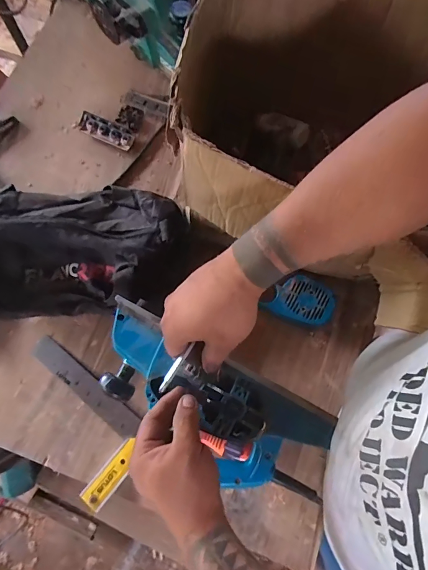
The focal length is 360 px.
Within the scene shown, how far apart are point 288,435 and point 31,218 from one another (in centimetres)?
49.3

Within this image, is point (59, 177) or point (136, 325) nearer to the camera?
point (136, 325)

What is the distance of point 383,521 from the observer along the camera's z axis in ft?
0.903

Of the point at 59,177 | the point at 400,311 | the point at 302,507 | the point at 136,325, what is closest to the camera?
the point at 400,311

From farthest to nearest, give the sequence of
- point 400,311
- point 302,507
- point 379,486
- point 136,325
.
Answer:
point 302,507 > point 136,325 > point 400,311 > point 379,486

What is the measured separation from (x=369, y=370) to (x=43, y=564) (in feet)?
4.684

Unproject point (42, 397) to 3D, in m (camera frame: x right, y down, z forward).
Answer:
(-0.281, 0.185, 0.587)

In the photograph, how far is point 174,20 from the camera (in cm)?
68.7

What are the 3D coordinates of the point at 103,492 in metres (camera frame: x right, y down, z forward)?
(-0.168, 0.315, 0.533)

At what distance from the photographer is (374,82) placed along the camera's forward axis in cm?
62.5

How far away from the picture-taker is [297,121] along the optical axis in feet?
2.122

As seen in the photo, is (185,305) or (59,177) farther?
(59,177)

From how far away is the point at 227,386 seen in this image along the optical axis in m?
0.446

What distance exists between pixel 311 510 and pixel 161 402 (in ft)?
1.084

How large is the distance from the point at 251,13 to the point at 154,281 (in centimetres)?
44.1

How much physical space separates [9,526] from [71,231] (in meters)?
1.280

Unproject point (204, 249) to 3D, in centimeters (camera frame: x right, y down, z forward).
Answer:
(-1.6, -5.7, 59.3)

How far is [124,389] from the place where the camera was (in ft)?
1.587

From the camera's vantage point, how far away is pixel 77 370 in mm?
597

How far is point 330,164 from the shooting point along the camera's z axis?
314mm

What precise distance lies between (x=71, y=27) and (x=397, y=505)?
1.076 meters

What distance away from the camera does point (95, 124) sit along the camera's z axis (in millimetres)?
741
